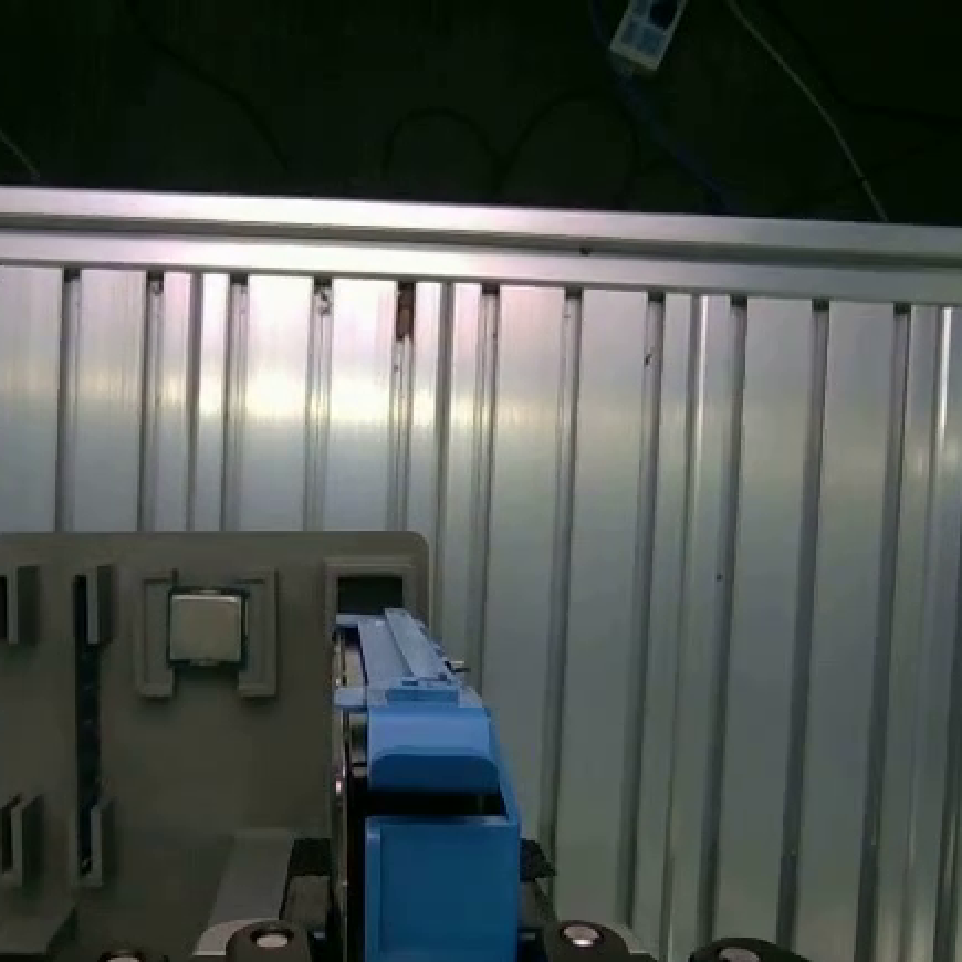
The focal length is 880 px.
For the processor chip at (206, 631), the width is 1.3 in.
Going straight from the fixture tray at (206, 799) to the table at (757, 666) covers 10.8 in.
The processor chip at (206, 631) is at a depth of 15.8 in.
